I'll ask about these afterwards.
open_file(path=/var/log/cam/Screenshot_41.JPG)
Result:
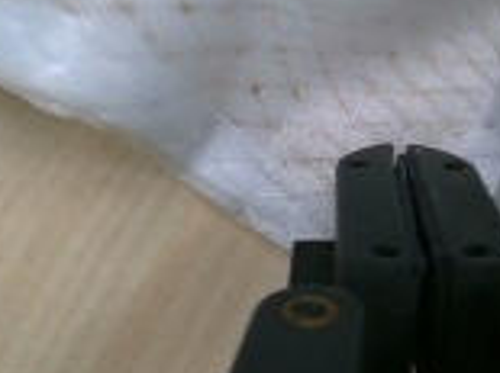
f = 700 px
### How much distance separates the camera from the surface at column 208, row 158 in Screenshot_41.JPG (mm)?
110

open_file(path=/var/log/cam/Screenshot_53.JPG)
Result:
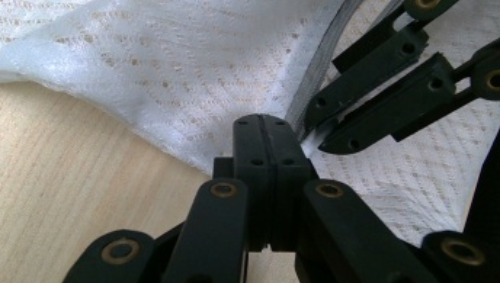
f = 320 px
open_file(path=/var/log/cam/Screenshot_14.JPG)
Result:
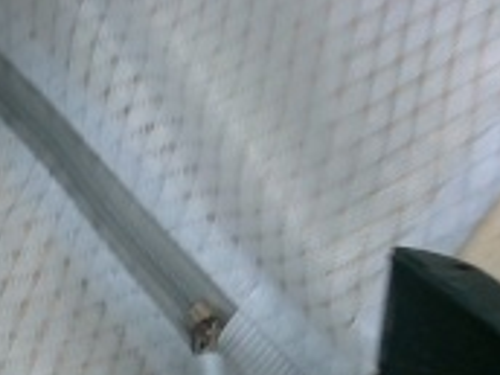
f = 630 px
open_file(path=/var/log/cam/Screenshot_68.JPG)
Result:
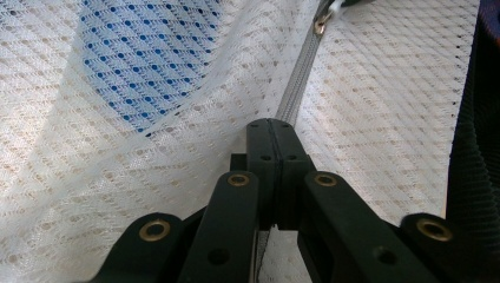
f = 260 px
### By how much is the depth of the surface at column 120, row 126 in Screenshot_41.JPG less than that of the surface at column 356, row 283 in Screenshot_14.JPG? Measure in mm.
43

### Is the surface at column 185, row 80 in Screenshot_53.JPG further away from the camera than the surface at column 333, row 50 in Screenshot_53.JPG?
no

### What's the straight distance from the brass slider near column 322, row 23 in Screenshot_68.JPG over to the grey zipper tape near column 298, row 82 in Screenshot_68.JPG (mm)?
35

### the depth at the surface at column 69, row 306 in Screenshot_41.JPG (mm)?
110

